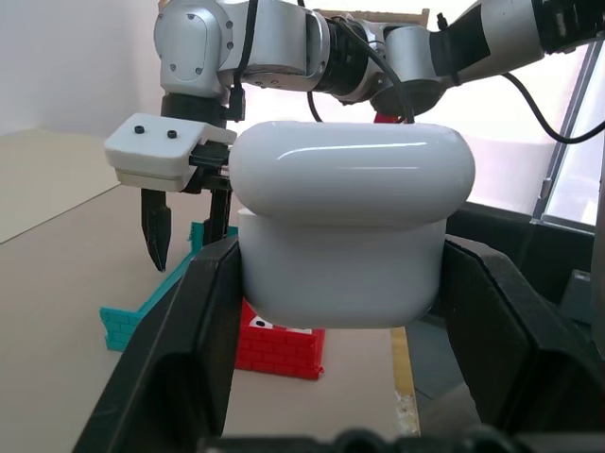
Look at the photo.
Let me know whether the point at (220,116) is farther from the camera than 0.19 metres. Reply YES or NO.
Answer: YES
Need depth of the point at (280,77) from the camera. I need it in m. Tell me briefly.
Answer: From the viewpoint of this photo, the point at (280,77) is 0.277 metres away.
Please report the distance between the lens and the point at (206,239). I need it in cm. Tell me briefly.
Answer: Seen from the camera, the point at (206,239) lies at a depth of 29.9 centimetres.
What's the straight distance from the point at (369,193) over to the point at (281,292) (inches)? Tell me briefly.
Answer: Taking depth into account, the point at (369,193) and the point at (281,292) are 1.2 inches apart.
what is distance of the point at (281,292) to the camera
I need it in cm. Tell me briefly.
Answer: The distance from the camera to the point at (281,292) is 8.6 centimetres.
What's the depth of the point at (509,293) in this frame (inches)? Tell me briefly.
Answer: The point at (509,293) sits 2.6 inches from the camera.
